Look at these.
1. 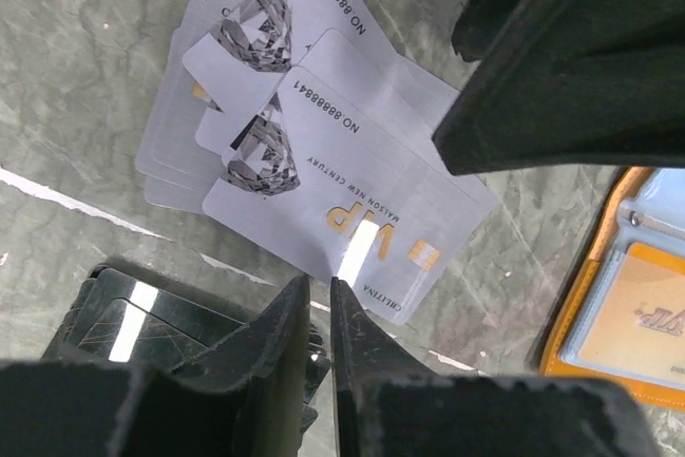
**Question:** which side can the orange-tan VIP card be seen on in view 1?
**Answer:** Right.

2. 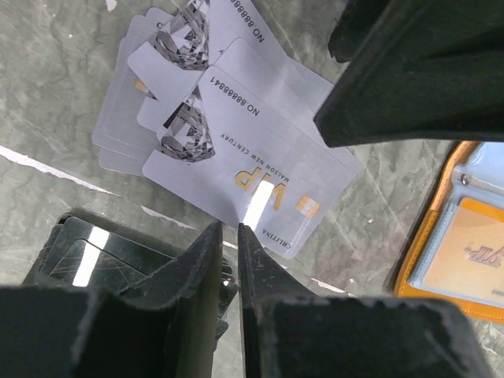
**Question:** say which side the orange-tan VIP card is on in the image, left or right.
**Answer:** Right.

